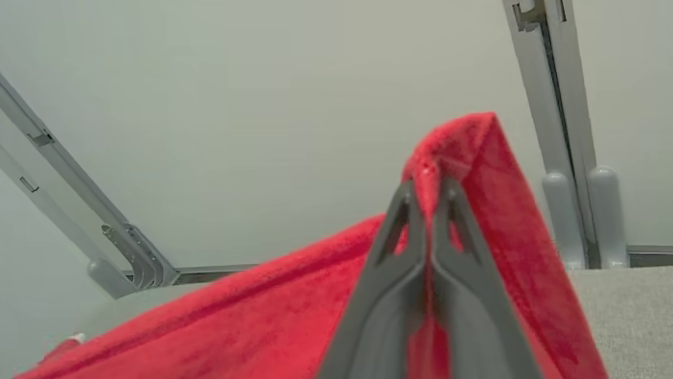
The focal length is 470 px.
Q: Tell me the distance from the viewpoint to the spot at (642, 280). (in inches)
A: 14
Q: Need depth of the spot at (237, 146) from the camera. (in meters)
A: 0.90
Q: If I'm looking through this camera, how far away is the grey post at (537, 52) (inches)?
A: 22
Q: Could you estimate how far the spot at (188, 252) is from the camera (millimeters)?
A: 1191
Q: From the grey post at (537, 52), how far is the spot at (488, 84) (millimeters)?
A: 80
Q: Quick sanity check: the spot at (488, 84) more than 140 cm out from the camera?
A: No.
